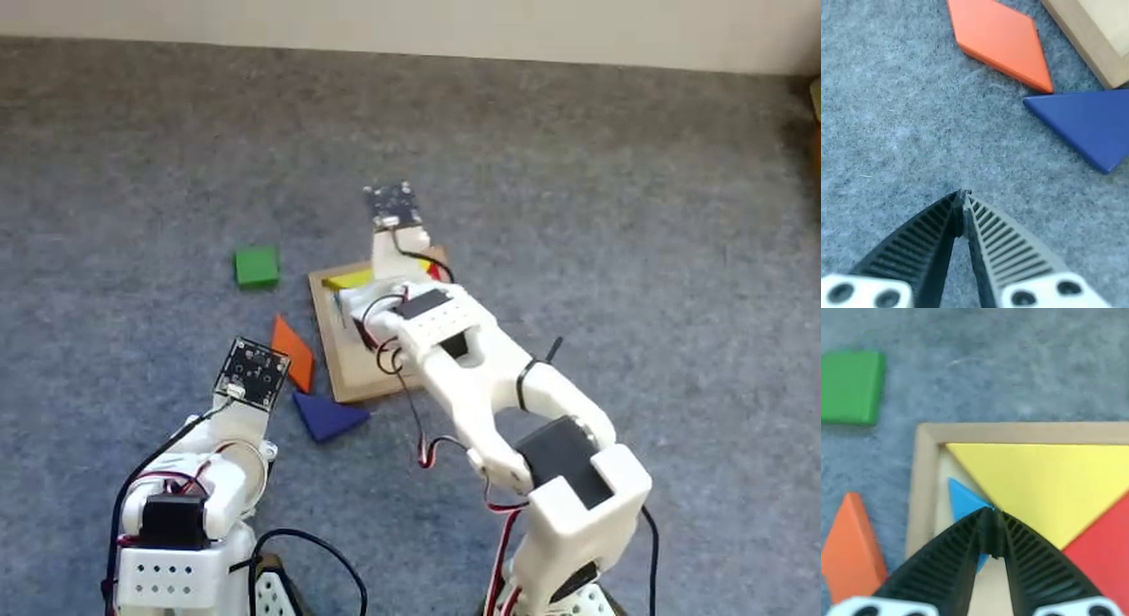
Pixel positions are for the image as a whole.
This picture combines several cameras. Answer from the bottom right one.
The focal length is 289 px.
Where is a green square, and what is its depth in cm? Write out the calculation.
Pixel: (844, 387)
Opposite edges: (843, 423), (848, 351)
Apparent size = sqrt((848 - 843)^2 + (423 - 351)^2) = 72 px
Actual size: about 3.5 cm
Distance = focal length * actual size / apparent size = 289 * 3.5 / 72 = 14.0 cm
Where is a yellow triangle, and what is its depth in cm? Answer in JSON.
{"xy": [1056, 482], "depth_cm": 11.8}
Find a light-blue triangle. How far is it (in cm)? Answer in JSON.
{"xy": [962, 496], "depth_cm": 12.9}
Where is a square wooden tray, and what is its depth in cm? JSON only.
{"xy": [1056, 431], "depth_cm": 12.0}
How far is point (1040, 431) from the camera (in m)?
0.121
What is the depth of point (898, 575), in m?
0.083
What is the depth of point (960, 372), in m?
0.137
